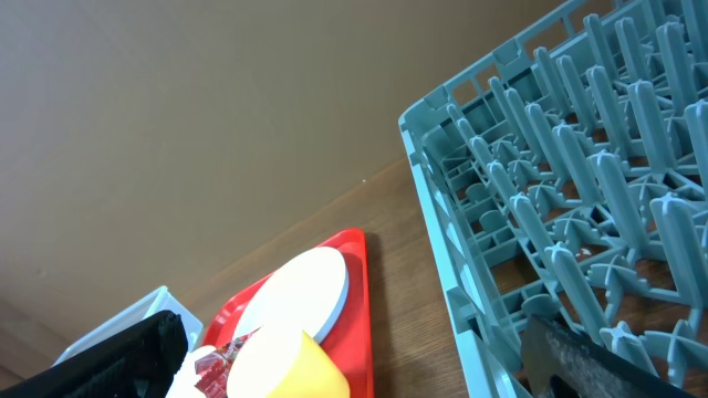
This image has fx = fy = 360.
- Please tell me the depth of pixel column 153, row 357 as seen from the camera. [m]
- 0.081 m
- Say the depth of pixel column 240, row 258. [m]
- 0.741 m
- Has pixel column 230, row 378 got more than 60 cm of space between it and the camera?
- No
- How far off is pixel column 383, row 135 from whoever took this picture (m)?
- 0.600 m
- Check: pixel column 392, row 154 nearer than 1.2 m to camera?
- Yes
